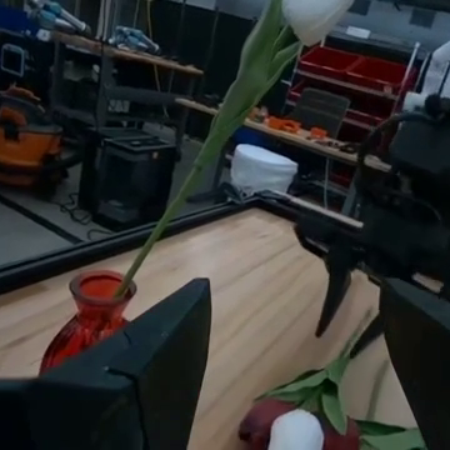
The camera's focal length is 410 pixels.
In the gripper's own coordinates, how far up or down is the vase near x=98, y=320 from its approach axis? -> down: 7.4 cm
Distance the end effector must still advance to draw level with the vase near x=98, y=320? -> 10.4 cm
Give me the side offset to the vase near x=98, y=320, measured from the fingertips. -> left: 10.5 cm
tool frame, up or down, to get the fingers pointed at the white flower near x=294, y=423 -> down
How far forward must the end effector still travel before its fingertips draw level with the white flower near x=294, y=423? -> 11.8 cm
